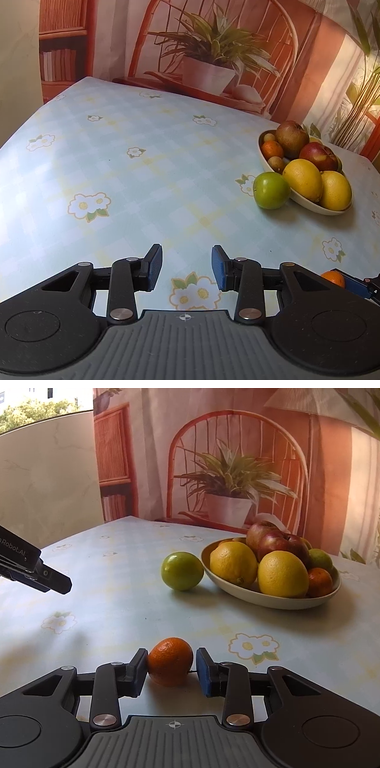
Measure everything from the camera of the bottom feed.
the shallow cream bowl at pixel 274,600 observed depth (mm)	204
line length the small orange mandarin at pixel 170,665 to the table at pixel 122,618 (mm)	121
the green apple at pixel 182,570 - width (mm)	49
